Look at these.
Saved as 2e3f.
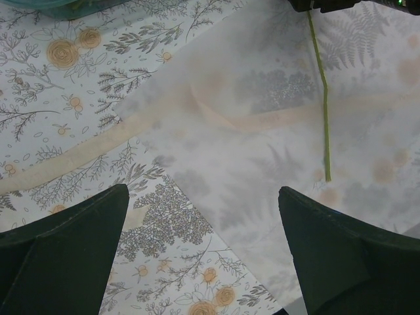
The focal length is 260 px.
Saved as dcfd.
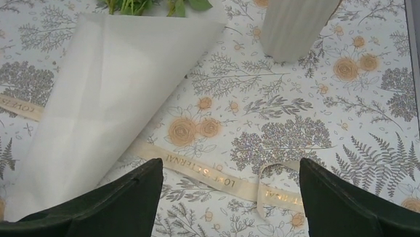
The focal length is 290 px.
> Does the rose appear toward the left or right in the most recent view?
Right
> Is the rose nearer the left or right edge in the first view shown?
Left
